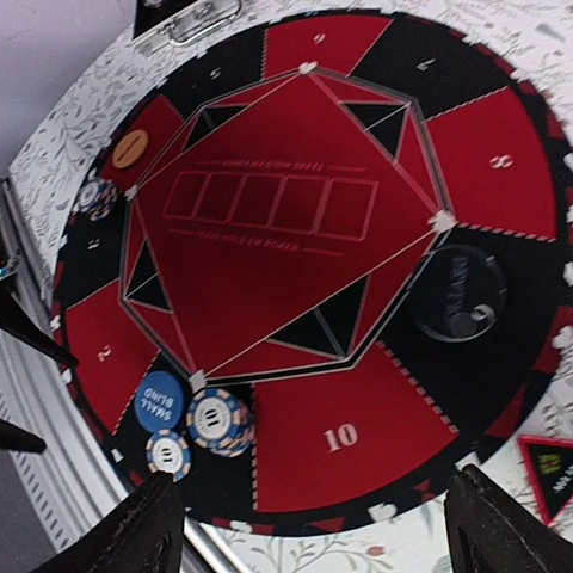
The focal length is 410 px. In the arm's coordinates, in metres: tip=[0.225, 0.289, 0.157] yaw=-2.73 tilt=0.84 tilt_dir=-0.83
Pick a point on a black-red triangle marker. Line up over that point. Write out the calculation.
Black-red triangle marker: pixel (560, 466)
Spot straight below the gripper: (396, 449)
Error right in the picture ≈ 0.097 m
Error up in the picture ≈ -0.020 m
Picture right, in the arm's axes = (cos(yaw), sin(yaw)) = (cos(-2.73), sin(-2.73)) = (-0.916, -0.400)
Picture up, in the arm's axes = (-sin(yaw), cos(yaw)) = (0.400, -0.916)
Move = error right * picture right + error up * picture up = 0.097 * (-0.916, -0.400) + (-0.020) * (0.400, -0.916) = (-0.097, -0.020) m
New position = tip + move = (0.225, 0.289) + (-0.097, -0.020) = (0.128, 0.269) m
Distance to move = sqrt((-0.097)^2 + (-0.020)^2) = 0.099 m
Lined up before the move (within 0.02 m)? 0.099 >= 0.02, so no
